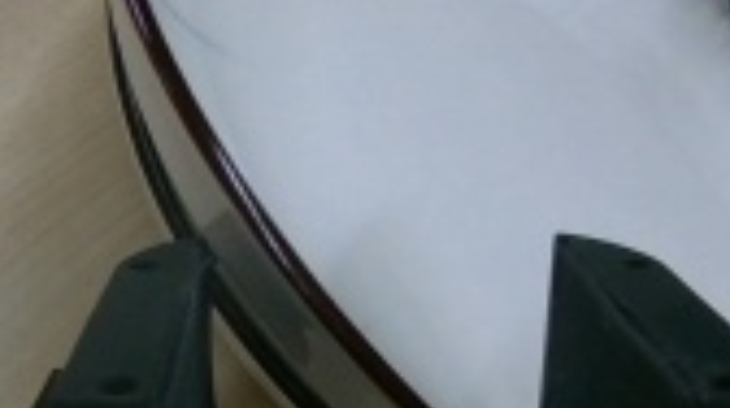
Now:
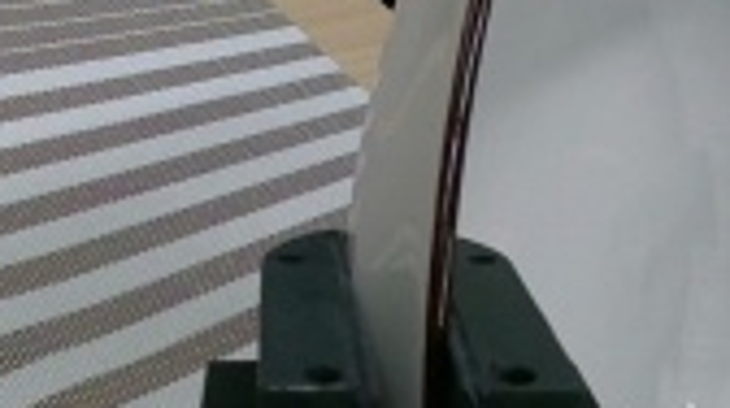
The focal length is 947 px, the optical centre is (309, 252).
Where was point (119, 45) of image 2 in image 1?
out of view
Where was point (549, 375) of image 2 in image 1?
on the gripper
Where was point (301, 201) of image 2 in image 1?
out of view
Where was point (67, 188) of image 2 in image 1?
out of view
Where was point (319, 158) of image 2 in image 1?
out of view
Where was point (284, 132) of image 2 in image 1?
out of view
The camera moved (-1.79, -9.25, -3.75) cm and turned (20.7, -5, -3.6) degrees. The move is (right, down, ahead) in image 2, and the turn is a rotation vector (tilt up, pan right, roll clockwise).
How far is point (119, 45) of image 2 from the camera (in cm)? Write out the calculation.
Same point in image 1: out of view, so can't triangulate
Estimated depth ≈ 38.5 cm
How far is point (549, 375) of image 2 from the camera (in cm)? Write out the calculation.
Same point in image 1: it moves with the camera, so can't triangulate
Estimated depth ≈ 7.7 cm
